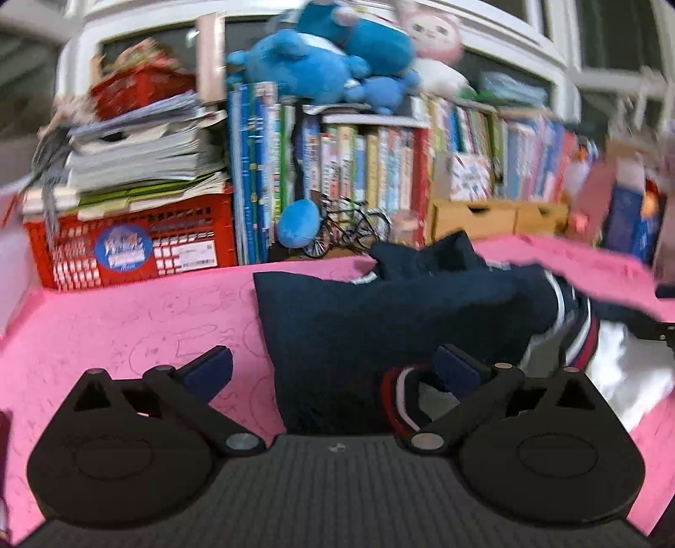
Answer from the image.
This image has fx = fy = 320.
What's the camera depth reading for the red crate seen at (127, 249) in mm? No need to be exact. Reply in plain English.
The distance from the camera to the red crate seen at (127, 249) comes out to 403 millimeters.

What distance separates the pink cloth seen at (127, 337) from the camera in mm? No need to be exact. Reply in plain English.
Relative to the camera, the pink cloth seen at (127, 337) sits at a depth of 311 millimeters.

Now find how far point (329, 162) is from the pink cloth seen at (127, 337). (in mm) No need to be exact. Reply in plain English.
The direct distance between the pink cloth seen at (127, 337) and point (329, 162) works out to 406 millimeters.

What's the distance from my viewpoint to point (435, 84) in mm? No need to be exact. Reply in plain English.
Looking through the camera, point (435, 84) is about 534 millimeters away.

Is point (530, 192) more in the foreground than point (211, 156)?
No

